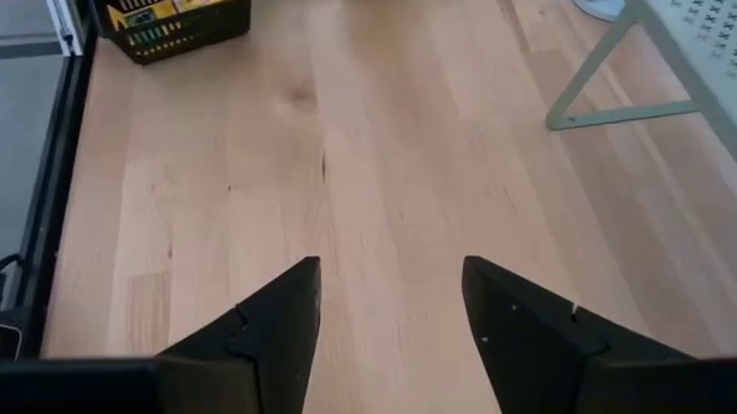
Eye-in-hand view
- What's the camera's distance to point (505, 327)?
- 8.3 cm
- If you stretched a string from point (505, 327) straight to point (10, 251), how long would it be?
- 41.0 cm
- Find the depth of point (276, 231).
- 34.9 cm
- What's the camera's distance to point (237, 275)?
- 33.0 cm
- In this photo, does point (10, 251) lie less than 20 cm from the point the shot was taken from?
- No
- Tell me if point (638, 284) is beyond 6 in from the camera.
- Yes
